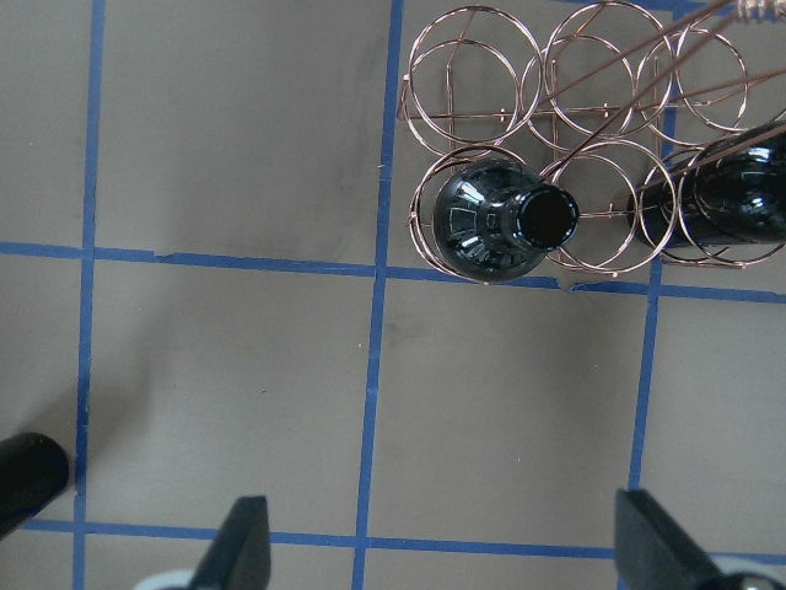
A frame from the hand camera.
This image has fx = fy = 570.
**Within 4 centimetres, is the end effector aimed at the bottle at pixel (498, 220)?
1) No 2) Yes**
1

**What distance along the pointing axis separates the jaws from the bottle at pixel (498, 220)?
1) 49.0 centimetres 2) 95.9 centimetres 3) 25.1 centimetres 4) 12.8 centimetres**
4

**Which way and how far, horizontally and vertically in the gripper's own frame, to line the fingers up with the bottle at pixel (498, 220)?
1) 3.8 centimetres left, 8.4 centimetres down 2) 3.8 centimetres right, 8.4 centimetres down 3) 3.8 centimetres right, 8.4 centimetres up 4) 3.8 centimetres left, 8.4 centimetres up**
3

